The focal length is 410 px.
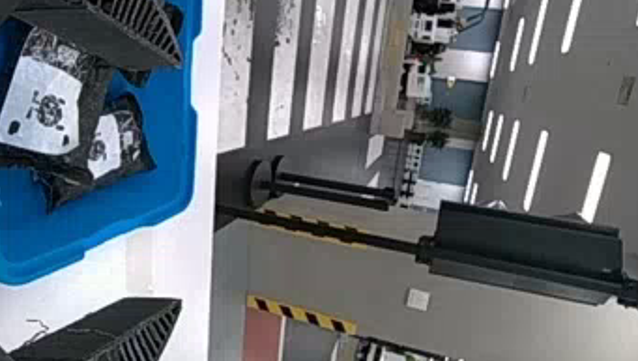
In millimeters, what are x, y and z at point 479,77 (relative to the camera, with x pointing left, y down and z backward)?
(-4770, -3052, -11854)

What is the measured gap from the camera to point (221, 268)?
2469 millimetres

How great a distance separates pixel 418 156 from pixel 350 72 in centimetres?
875.6

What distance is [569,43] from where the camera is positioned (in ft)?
18.399

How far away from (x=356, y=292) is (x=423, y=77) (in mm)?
7425

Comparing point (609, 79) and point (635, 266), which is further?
point (609, 79)

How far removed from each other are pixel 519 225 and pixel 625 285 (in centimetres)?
42.0

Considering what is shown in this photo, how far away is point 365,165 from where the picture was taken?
23.107ft

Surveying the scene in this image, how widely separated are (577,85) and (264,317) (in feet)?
15.313

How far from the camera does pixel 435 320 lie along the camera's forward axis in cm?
251.4

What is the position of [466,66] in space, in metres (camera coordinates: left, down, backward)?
(-4.384, -3.386, -11.873)

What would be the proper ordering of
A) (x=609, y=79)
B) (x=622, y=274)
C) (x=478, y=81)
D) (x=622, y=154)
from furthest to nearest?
(x=478, y=81), (x=609, y=79), (x=622, y=154), (x=622, y=274)

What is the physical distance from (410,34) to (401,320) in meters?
7.734

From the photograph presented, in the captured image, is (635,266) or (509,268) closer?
(509,268)

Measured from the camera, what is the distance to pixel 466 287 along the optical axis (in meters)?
2.407

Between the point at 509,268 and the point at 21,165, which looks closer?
the point at 21,165

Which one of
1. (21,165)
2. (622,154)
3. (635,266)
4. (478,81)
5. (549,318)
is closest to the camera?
(21,165)

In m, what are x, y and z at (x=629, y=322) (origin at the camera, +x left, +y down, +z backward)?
(-1.723, 0.790, -2.171)

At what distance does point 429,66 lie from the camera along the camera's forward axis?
9.308 meters

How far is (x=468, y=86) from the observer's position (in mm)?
12696

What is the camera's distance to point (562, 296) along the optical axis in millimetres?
1678

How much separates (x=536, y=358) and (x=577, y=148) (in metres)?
3.098

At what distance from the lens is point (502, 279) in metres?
1.716
